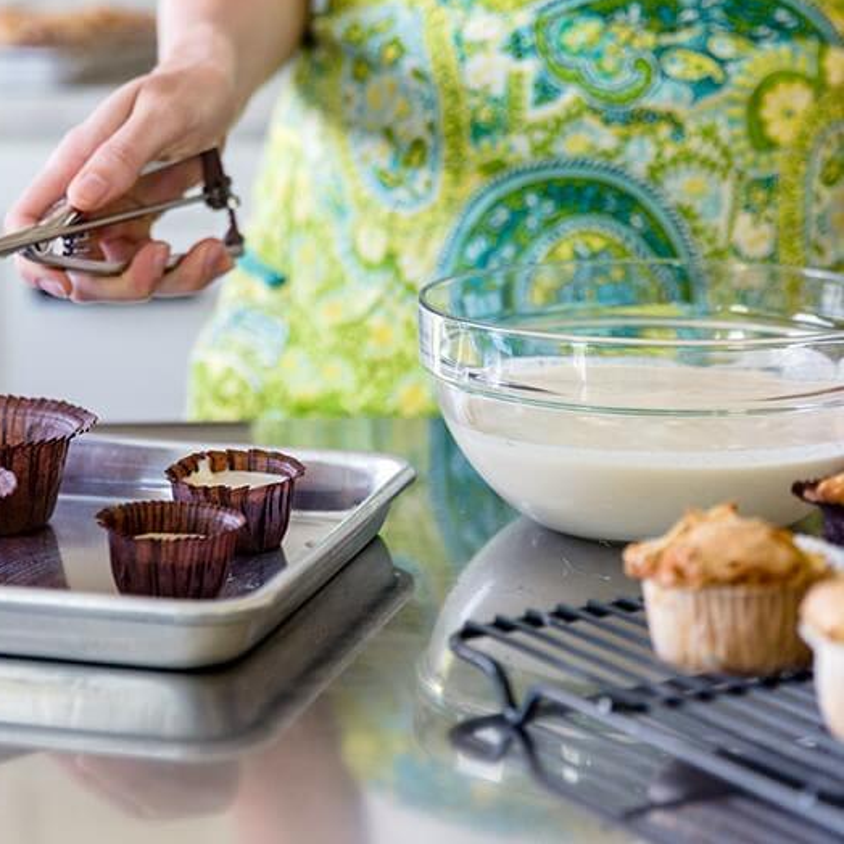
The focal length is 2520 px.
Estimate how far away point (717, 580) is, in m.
0.74
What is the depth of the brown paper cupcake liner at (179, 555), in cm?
82.7
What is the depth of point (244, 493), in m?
0.90
